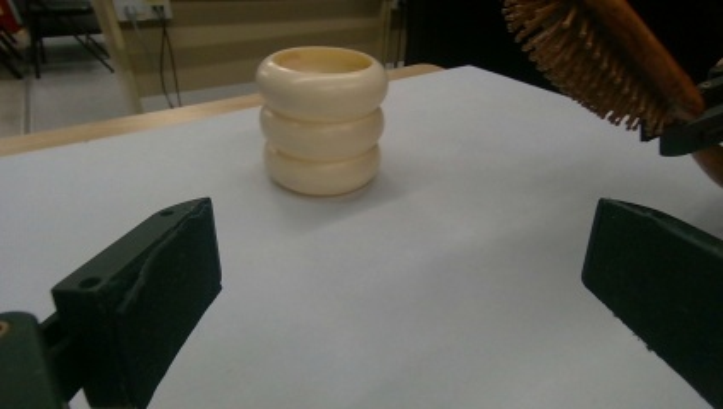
Tap the cup on its side farthest from the bristles. Does it scoot left or right as the camera sees it?
[a] right
[b] left
Answer: [a]
Turned a quarter turn clockwise, would the bristles sit above the cup in the picture?
[a] yes
[b] no
Answer: [b]
